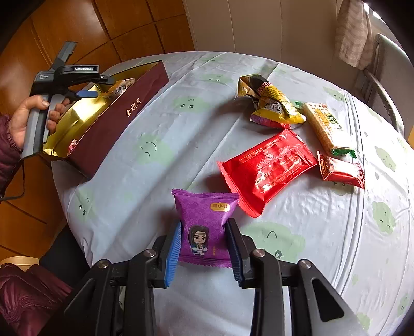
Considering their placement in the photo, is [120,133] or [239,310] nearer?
[239,310]

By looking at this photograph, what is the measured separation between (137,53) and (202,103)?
103.3 cm

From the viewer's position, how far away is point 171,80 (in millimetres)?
293

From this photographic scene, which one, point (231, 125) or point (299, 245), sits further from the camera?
point (231, 125)

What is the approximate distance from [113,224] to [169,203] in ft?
0.239

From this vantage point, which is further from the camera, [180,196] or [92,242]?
[92,242]

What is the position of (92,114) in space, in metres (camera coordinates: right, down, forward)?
(-0.325, -0.194, 0.356)

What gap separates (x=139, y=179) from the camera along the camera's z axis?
0.177 m

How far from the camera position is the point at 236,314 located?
9.6 centimetres

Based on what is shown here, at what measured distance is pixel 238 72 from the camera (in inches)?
10.56

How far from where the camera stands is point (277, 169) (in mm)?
137

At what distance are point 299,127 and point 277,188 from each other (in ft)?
0.372

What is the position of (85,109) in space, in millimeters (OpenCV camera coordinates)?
(-353, -213, 344)

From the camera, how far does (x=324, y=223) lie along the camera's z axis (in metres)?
0.119

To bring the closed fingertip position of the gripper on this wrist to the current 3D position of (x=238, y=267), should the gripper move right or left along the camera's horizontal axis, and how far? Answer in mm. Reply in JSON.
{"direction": "right", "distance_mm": 17}

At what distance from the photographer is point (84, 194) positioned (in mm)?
182

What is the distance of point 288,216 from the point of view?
0.130m

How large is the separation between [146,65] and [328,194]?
41.2 centimetres

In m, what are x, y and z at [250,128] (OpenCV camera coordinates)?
(0.059, -0.066, 0.185)

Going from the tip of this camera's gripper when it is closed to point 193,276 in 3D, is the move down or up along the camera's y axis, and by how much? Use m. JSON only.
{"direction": "down", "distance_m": 0.046}

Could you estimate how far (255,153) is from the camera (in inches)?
5.81

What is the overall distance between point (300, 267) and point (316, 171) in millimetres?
127

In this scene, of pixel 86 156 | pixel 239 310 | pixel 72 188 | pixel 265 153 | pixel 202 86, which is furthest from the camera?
pixel 202 86

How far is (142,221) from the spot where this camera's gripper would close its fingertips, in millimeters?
68

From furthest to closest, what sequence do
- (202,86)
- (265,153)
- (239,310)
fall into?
(202,86) → (265,153) → (239,310)

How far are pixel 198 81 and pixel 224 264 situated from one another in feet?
0.991

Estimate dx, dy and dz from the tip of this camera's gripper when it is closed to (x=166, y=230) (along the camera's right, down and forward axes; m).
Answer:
(-0.036, 0.010, 0.013)
